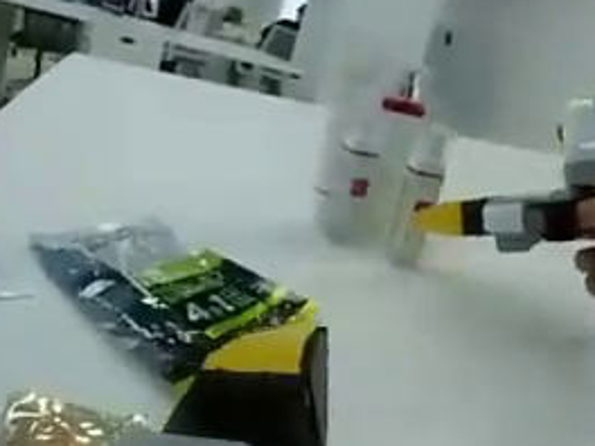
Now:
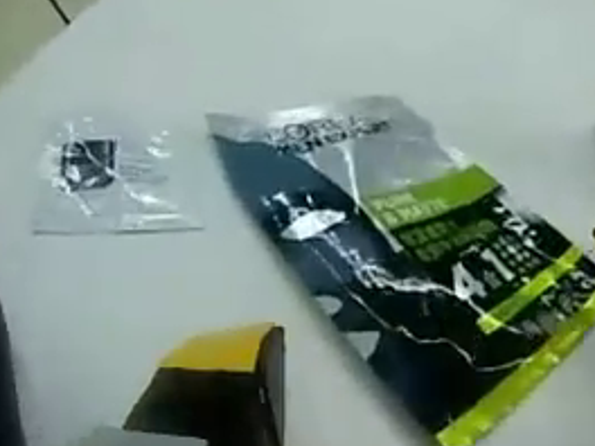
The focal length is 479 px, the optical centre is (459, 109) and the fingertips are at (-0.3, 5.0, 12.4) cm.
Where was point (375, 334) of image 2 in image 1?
[137, 339]
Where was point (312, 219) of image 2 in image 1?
[95, 285]
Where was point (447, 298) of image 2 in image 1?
[185, 322]
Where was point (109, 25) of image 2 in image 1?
out of view
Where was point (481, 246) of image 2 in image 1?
[209, 294]
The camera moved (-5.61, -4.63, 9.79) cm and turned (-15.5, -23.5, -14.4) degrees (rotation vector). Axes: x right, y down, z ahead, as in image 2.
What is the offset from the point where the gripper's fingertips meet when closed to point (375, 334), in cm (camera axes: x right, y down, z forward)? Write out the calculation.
Match in image 1: (137, 339)
Lens distortion: too large to triangulate
Estimated depth ≈ 13.2 cm
Right of the camera ≈ -2.5 cm
Down from the camera ≈ 6.8 cm
Offset = (right, down, depth) - fingertips = (-2.5, 6.8, 13.2) - (-0.3, 5.0, 12.4) = (-2.2, 1.8, 0.8) cm
Between the fingers? maybe
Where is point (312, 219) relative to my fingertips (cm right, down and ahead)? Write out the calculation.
Match in image 1: (95, 285)
Lens distortion: too large to triangulate
Estimated depth ≈ 16.1 cm
Right of the camera ≈ -5.2 cm
Down from the camera ≈ 3.9 cm
Offset = (right, down, depth) - fingertips = (-5.2, 3.9, 16.1) - (-0.3, 5.0, 12.4) = (-4.9, -1.1, 3.7) cm
Between the fingers? no
